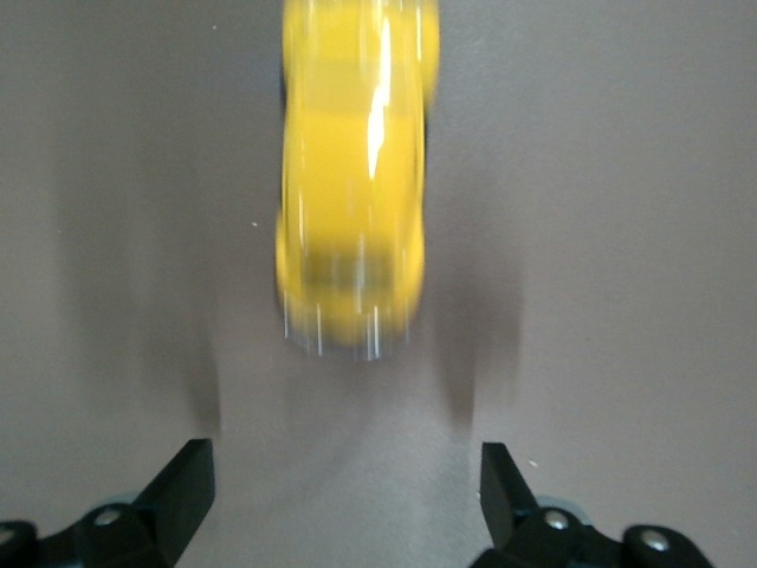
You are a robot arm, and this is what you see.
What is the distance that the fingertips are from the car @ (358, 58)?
Right now, the car @ (358, 58) is 5.0 in from the gripper tips.

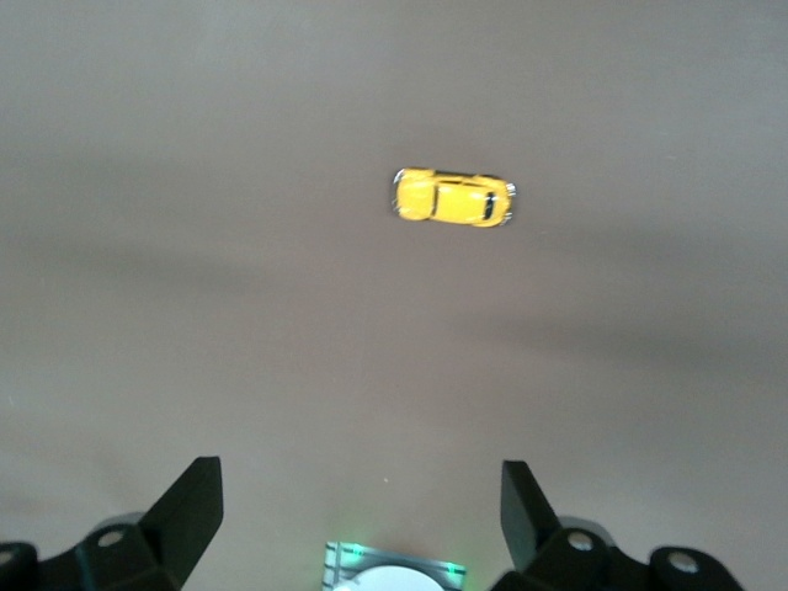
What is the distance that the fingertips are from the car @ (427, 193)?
Right now, the car @ (427, 193) is 12.2 in from the gripper tips.

